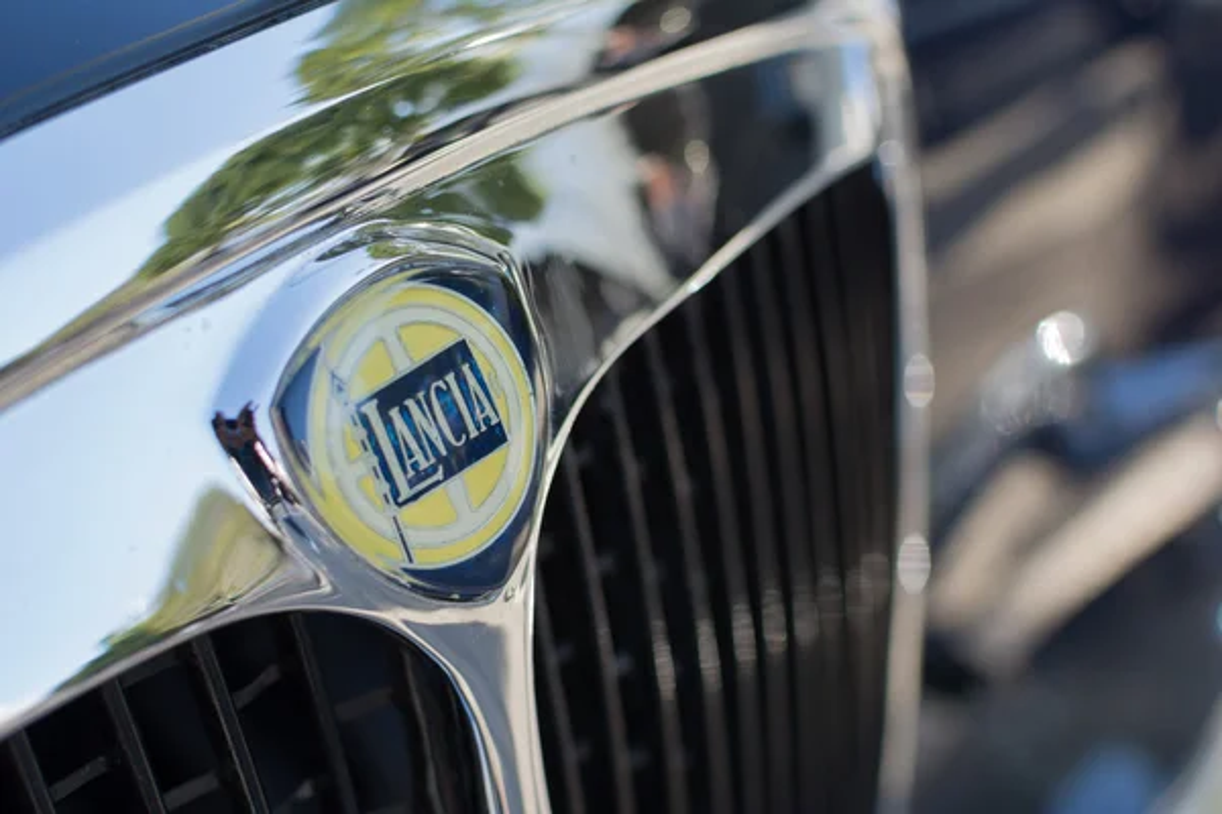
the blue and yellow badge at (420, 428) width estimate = 2.4in.
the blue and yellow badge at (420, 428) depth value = 16.6in.
